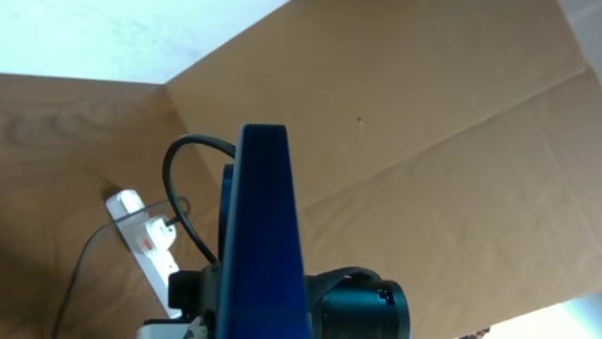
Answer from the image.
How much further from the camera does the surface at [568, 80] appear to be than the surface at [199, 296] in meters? Approx. 0.635 metres
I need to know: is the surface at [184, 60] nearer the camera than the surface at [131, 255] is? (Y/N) N
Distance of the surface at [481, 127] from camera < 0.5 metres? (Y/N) N
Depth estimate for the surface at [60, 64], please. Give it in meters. Approx. 0.665 metres
